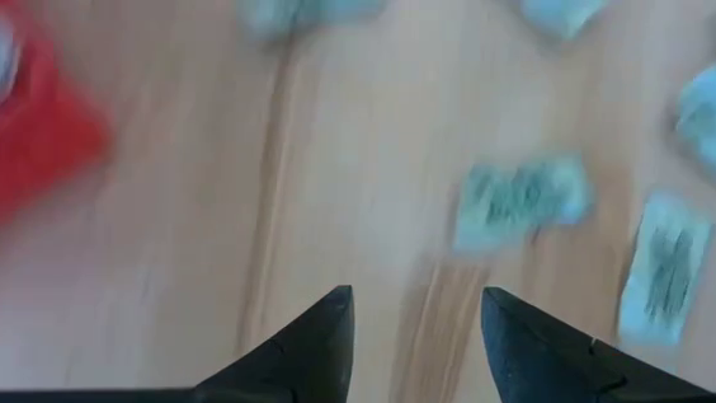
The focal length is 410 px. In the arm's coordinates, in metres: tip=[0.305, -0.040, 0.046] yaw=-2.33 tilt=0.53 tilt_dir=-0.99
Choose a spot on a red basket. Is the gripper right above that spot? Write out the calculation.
Red basket: at (41, 139)
Where the gripper would land: (395, 303)
Error right in the picture: about -0.113 m
Error up in the picture: about 0.050 m
Picture right, in the arm's axes = (cos(yaw), sin(yaw)) = (cos(-2.33), sin(-2.33)) = (-0.688, -0.725)
Picture up, in the arm's axes = (-sin(yaw), cos(yaw)) = (0.725, -0.688)
Move = error right * picture right + error up * picture up = -0.113 * (-0.688, -0.725) + 0.050 * (0.725, -0.688) = (0.114, 0.048) m
Goal = tip + move = (0.305, -0.040) + (0.114, 0.048) = (0.419, 0.008) m
Distance to move = sqrt(0.114^2 + 0.048^2) = 0.124 m
Lined up (within 0.02 m)? 0.124 >= 0.02, so no
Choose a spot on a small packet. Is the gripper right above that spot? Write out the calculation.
Small packet: at (673, 230)
Where the gripper would land: (395, 303)
Error right in the picture: about 0.112 m
Error up in the picture: about 0.028 m
Picture right, in the arm's axes = (cos(yaw), sin(yaw)) = (cos(-2.33), sin(-2.33)) = (-0.688, -0.725)
Picture up, in the arm's axes = (-sin(yaw), cos(yaw)) = (0.725, -0.688)
Move = error right * picture right + error up * picture up = 0.112 * (-0.688, -0.725) + 0.028 * (0.725, -0.688) = (-0.057, -0.100) m
Goal = tip + move = (0.305, -0.040) + (-0.057, -0.100) = (0.248, -0.140) m
Distance to move = sqrt((-0.057)^2 + (-0.100)^2) = 0.115 m
Lined up (within 0.02 m)? 0.115 >= 0.02, so no
